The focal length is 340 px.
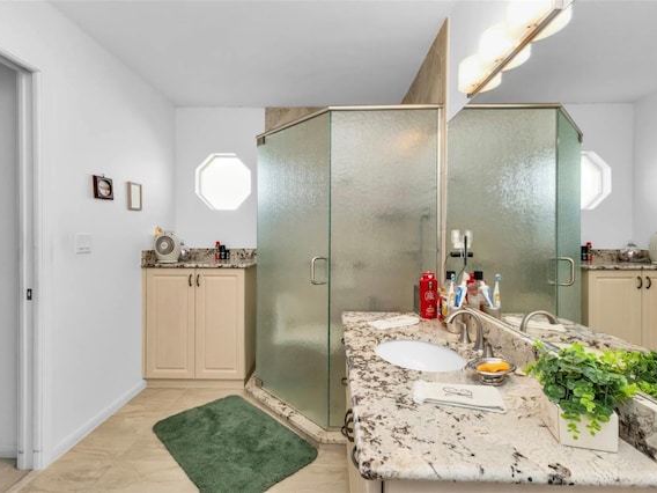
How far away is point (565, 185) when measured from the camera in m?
1.01

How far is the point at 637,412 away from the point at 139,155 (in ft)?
9.67

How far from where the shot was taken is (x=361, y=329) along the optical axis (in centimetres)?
154

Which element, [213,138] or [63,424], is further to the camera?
[213,138]

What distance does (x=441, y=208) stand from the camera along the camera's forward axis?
192 cm

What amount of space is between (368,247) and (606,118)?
4.06 ft

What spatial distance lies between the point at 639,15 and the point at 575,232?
1.64ft

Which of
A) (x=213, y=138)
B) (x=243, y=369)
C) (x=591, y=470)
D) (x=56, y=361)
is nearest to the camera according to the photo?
(x=591, y=470)

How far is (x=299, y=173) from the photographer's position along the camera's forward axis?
218cm

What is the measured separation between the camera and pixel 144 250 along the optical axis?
265 centimetres

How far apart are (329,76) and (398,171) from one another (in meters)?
1.11

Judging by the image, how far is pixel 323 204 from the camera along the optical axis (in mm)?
2008

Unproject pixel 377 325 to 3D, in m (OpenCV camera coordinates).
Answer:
(0.22, 0.36, 1.58)

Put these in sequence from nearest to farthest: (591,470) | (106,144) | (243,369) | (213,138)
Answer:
1. (591,470)
2. (106,144)
3. (243,369)
4. (213,138)

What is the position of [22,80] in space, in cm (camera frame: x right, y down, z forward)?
(-153, -83, 166)

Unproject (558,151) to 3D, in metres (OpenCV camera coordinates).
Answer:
(0.68, -0.28, 1.05)

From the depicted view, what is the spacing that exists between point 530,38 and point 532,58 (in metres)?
0.08

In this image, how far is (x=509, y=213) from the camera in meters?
1.29

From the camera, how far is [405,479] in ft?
2.13

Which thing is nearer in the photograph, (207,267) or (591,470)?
(591,470)

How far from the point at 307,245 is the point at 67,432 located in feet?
5.58

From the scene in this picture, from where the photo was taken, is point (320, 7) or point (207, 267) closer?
point (320, 7)

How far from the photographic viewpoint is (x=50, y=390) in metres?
1.75
